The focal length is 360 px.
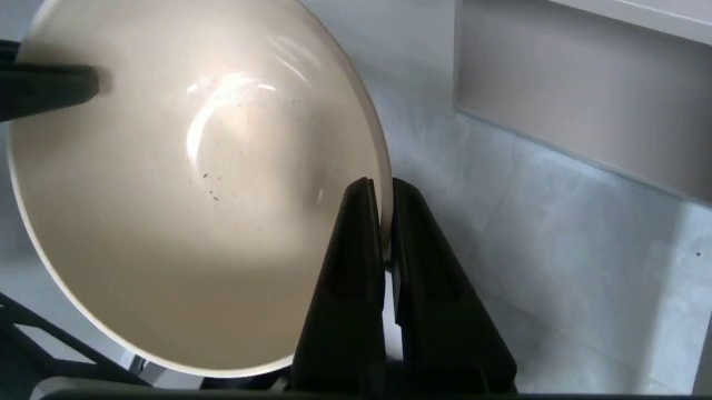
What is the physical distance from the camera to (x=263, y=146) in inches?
6.65

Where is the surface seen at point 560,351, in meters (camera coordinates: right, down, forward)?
(0.344, 0.256, 0.600)

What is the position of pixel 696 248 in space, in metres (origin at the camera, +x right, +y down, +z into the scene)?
(0.538, 0.079, 0.563)

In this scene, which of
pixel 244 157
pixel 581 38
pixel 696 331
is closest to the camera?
pixel 244 157

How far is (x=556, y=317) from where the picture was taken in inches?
23.85

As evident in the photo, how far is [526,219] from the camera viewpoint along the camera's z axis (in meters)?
0.628

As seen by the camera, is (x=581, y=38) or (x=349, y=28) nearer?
(x=581, y=38)

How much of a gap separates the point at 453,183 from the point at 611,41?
1.316 feet

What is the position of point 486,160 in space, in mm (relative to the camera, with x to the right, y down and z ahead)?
(238, -67, 648)

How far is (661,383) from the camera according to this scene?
562mm

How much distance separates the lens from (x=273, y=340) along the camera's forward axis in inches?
5.54

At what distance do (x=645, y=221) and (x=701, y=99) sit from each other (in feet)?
1.203

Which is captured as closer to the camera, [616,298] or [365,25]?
[365,25]

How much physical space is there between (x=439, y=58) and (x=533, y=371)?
0.533 m

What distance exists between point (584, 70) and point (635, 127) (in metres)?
0.110

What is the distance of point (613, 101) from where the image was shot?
344mm

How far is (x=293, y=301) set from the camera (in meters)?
0.153

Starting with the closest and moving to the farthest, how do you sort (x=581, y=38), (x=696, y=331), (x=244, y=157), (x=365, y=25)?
(x=244, y=157) < (x=581, y=38) < (x=365, y=25) < (x=696, y=331)

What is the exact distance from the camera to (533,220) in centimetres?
62.5

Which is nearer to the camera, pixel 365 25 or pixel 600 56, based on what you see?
pixel 600 56

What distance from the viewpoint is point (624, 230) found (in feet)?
1.931

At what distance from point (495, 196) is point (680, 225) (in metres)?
0.280

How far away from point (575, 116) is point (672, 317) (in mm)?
414
